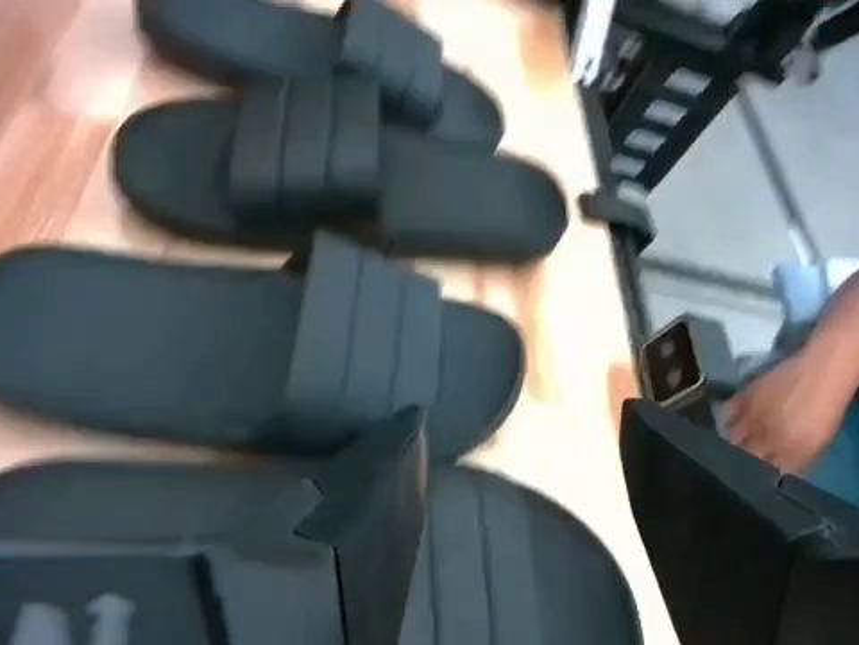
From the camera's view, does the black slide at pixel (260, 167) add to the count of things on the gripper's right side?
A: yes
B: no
B
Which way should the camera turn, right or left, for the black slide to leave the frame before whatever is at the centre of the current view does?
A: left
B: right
B
